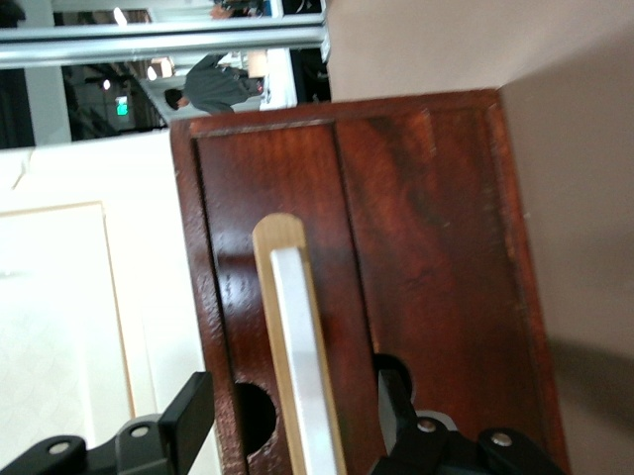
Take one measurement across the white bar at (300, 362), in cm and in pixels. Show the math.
Physical span: about 1.4 cm
Opposite edges: (290, 364), (318, 359)
Span in the image = sqrt((318 - 290)^2 + (364 - 359)^2) = 28 px
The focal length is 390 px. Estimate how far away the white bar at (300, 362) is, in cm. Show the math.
Depth = focal length * physical span / span in the image = 390 * 1.4 / 28 = 19.5 cm
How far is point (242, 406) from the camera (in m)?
0.216
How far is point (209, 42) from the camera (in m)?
0.645
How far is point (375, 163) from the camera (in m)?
0.231
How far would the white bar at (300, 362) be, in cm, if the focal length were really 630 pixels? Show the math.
Depth = focal length * physical span / span in the image = 630 * 1.4 / 28 = 31.5 cm
